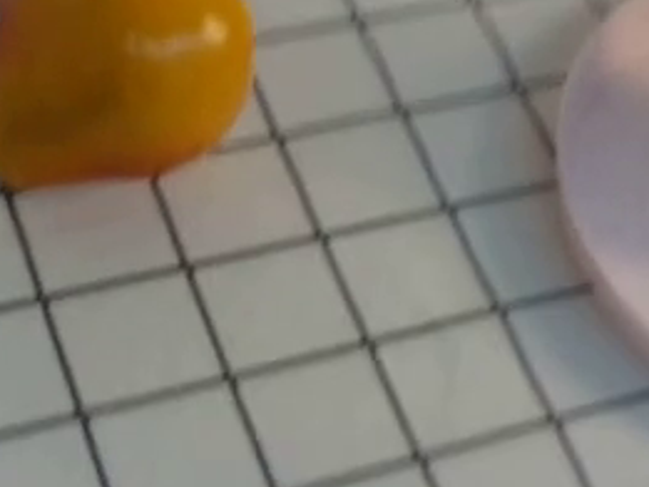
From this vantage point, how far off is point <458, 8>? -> 23.2 inches
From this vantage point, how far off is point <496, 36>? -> 23.0 inches
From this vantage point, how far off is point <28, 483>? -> 17.2 inches
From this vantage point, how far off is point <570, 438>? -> 19.5 inches
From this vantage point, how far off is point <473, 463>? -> 18.9 inches
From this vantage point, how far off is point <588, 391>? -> 20.0 inches
